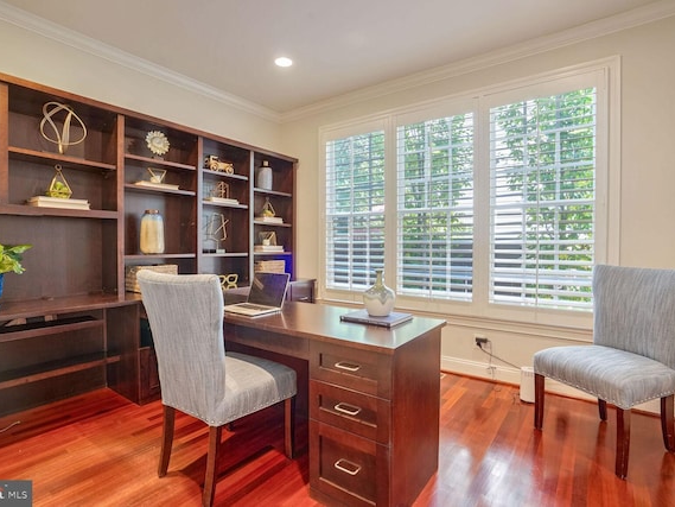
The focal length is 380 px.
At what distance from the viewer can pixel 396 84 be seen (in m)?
3.59

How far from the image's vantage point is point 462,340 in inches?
130

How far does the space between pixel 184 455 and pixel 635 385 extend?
2.33 m

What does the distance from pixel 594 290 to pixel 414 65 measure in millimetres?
2279

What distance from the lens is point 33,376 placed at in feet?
7.45

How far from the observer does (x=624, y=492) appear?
1.74m

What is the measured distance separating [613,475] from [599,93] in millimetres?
2406

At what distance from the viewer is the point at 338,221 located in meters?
4.02

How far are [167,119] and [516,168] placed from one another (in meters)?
3.03

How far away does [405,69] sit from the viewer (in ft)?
11.0

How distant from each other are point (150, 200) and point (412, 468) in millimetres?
2861

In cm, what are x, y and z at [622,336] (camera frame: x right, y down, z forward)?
(175, 51, 234)

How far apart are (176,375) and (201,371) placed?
0.20 m

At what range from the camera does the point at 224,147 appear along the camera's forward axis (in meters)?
3.63

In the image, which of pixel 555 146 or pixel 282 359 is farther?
pixel 555 146

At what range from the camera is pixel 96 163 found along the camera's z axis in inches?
103

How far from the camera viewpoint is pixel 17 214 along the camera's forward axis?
7.29 feet

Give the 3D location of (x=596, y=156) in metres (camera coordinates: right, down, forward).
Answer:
(1.82, -0.69, 2.68)

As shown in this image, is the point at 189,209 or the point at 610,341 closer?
the point at 610,341

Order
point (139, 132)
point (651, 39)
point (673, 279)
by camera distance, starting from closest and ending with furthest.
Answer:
point (673, 279) < point (651, 39) < point (139, 132)

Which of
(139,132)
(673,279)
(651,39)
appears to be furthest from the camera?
(139,132)

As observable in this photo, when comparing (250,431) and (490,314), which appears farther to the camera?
(490,314)

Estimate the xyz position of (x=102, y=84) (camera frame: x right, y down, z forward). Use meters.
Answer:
(-1.86, -1.33, 2.93)
